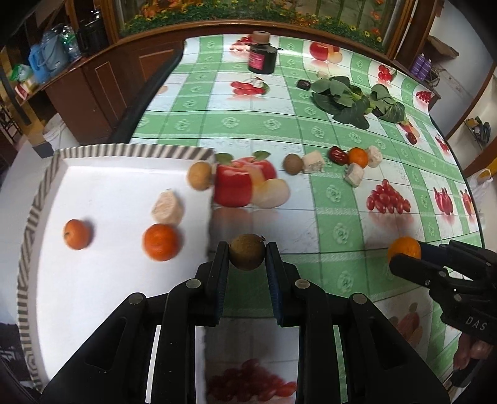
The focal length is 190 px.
Operator: How far is the dark jar from me, looking through this camera?
(A) 36.8 inches
(B) 20.2 inches
(C) 11.1 inches
Robot: (C) 11.1 inches
Operator: Which is more close to camera, the pale banana chunk or the small brown round fruit at column 247, row 251?
(A) the pale banana chunk
(B) the small brown round fruit
Robot: (B) the small brown round fruit
Operator: Checking: how far is the small dark fruit at column 303, row 84 from my camera right now?
(A) 2.7 inches
(B) 5.7 inches
(C) 1.3 inches
(D) 11.7 inches
Robot: (D) 11.7 inches
Operator: The small brown round fruit at column 247, row 251: how wide, in inches?
Robot: 0.8 inches
Operator: Tell which is farther away: the orange or the tan round fruit at column 199, row 176.
(A) the tan round fruit
(B) the orange
Robot: (B) the orange
Operator: Which has the larger depth value, the red date or the white tray?
(A) the red date
(B) the white tray
Robot: (A) the red date
